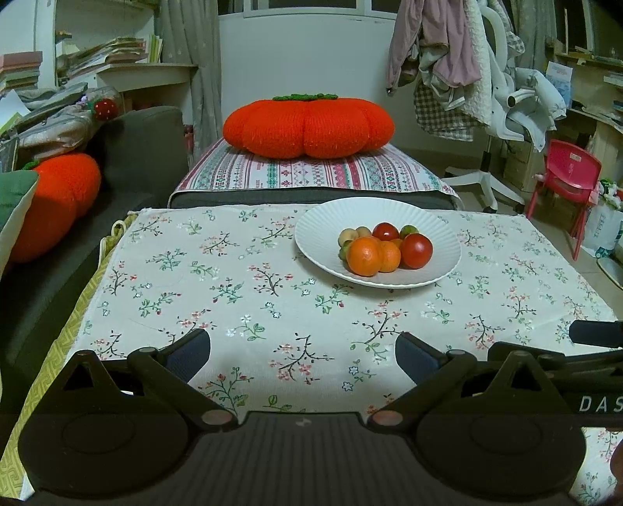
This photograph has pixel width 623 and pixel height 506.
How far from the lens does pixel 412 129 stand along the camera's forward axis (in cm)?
176.2

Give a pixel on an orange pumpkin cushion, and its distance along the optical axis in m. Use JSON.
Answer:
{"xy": [307, 127], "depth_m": 0.468}

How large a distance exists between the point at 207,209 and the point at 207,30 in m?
1.671

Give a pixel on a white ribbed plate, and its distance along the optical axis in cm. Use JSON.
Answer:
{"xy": [322, 230], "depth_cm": 38.8}

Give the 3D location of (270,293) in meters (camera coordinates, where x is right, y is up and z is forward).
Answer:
(-0.036, -0.030, 0.321)

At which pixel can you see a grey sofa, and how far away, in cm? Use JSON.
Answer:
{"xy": [143, 148], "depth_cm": 48.2}

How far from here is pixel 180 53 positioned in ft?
4.507

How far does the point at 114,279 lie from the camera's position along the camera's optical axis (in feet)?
1.046

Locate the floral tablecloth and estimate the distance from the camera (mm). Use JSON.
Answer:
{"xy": [233, 295], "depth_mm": 318}

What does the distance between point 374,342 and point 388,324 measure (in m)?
0.029

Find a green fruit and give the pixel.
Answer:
(409, 230)

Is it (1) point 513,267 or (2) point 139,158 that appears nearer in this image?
(1) point 513,267

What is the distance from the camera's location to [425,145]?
1.818m

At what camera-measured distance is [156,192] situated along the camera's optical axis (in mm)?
531

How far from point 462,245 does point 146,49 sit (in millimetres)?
1970

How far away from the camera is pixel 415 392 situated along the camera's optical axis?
69 millimetres

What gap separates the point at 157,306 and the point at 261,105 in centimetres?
43.7

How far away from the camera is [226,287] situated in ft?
1.081

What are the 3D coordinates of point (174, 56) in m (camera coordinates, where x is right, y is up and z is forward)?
(-0.839, 1.367, 1.384)

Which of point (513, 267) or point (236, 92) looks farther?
point (236, 92)

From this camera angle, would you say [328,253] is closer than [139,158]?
Yes

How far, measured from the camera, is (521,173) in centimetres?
154.9
